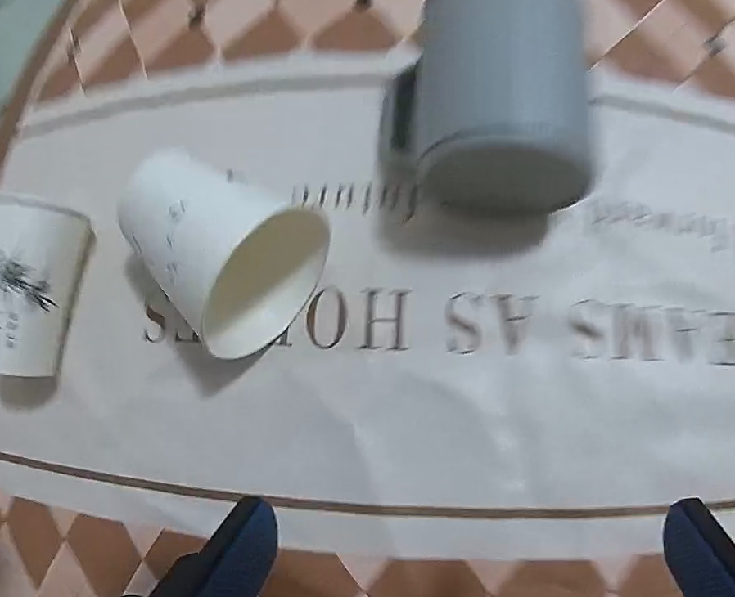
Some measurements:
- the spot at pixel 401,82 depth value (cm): 26.7
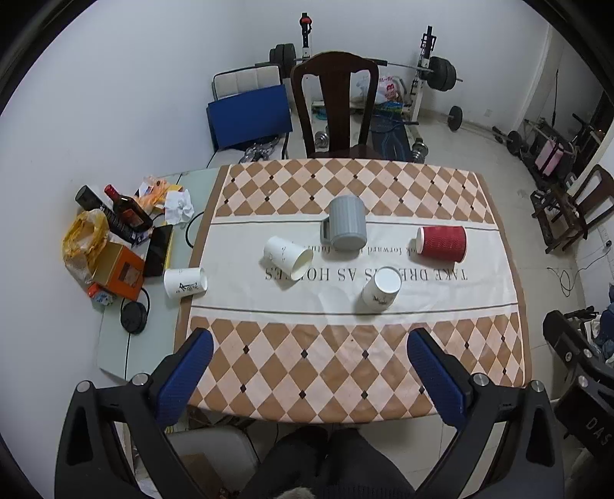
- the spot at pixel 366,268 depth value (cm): 50.7
